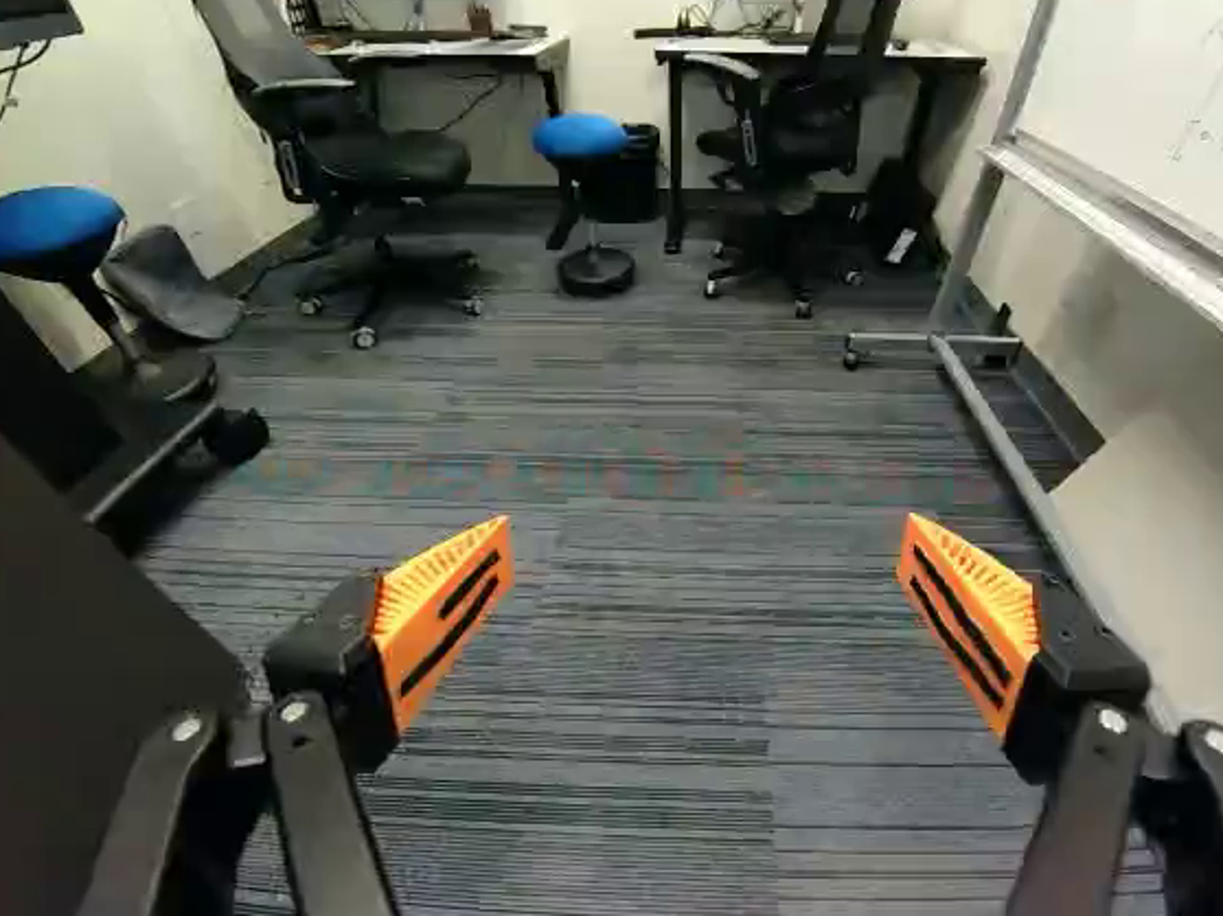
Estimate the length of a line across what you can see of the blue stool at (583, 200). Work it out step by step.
Physical size: about 61.7 cm
Opposite edges: (579, 114), (588, 295)
Size in pixels = sqrt((588 - 579)^2 + (295 - 114)^2) = 181 px
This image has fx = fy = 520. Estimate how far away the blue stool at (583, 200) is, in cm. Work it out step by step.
Distance from the camera = focal length * physical size / size in pixels = 520 * 61.7 / 181 = 177.3 cm
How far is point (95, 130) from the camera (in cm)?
153.3
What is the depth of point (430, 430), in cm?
146.9
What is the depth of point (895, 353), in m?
1.781
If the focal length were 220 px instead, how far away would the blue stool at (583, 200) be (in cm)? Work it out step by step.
Distance from the camera = focal length * physical size / size in pixels = 220 * 61.7 / 181 = 75.0 cm
